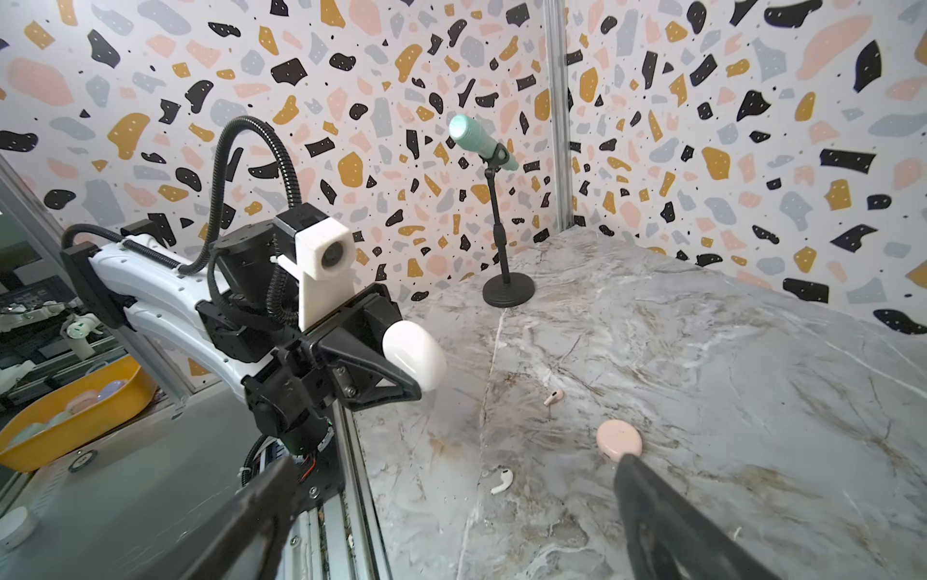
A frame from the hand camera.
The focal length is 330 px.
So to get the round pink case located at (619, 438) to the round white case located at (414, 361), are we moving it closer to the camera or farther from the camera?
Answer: closer
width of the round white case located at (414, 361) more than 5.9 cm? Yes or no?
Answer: no
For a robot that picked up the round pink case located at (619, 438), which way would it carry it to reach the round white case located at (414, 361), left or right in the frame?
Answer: left
